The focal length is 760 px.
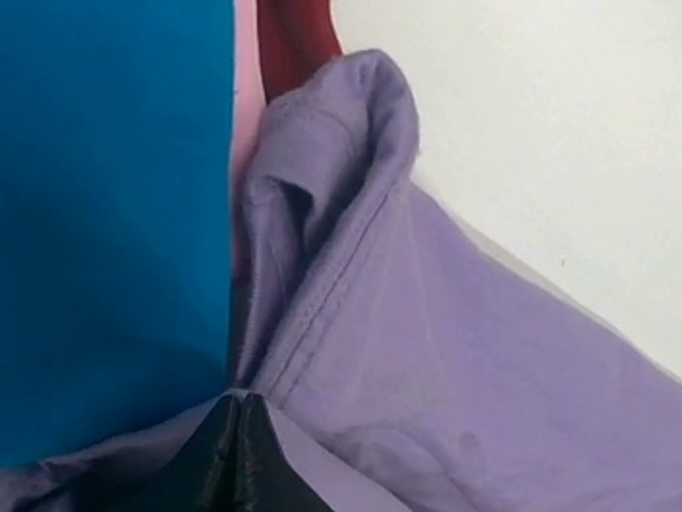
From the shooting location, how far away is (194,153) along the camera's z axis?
5.75 inches

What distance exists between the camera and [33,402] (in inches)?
5.74

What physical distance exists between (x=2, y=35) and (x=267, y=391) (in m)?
0.09

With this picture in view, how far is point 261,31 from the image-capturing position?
0.676 feet

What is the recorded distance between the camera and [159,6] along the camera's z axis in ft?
0.44

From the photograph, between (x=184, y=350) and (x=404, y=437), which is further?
(x=404, y=437)

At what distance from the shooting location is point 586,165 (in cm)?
34.6

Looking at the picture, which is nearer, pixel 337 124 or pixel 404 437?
pixel 337 124

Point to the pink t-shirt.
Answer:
[246, 45]

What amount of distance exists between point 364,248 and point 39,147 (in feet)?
0.26

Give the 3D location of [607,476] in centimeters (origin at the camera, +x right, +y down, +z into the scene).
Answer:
(13.1, 10.9, 37.8)

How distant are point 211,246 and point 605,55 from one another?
0.809 feet

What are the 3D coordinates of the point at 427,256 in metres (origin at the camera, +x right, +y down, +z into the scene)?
(0.030, 0.000, 0.272)

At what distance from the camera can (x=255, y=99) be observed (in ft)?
0.59

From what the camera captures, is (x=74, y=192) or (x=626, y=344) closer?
(x=74, y=192)

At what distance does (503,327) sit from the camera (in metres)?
0.31

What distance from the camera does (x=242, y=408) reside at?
135mm

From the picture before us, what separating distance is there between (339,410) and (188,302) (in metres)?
0.05
